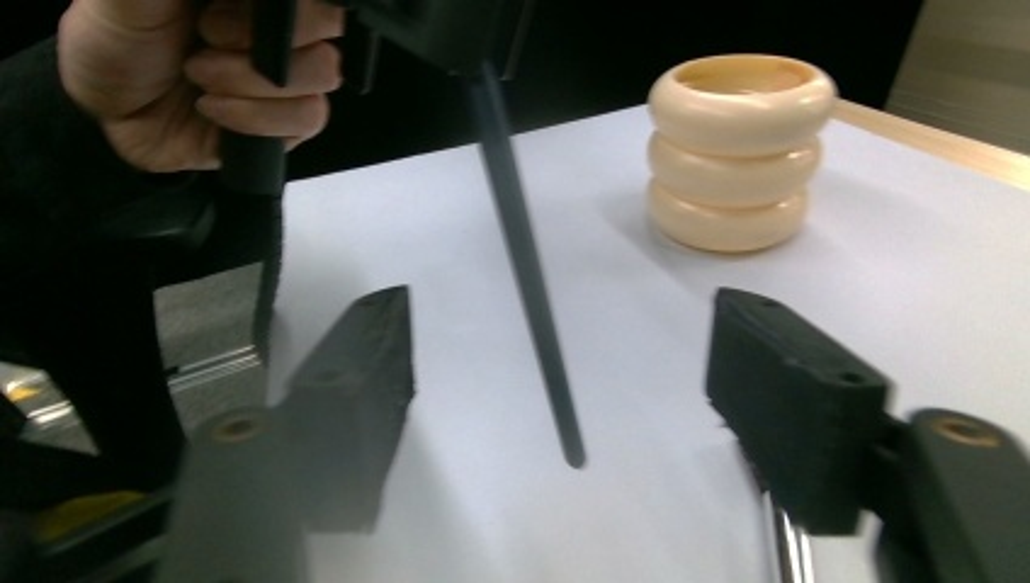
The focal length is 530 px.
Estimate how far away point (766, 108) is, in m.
0.27
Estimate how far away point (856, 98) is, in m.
1.18
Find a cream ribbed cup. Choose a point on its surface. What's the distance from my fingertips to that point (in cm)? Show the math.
Where the fingertips would meet: at (556, 321), depth ≈ 11.2 cm
Cream ribbed cup: at (739, 105), depth ≈ 27.7 cm
Forward = object depth − fingertip depth = 27.7 − 11.2 = 16.5 cm
Right of the fingertips ≈ 11.0 cm
Down from the fingertips ≈ -10.4 cm
Straight-line distance = √(forward² + right² + down²) = √(16.5² + 11.0² + (-10.4)²) = 22.4 cm
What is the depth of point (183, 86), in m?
0.20
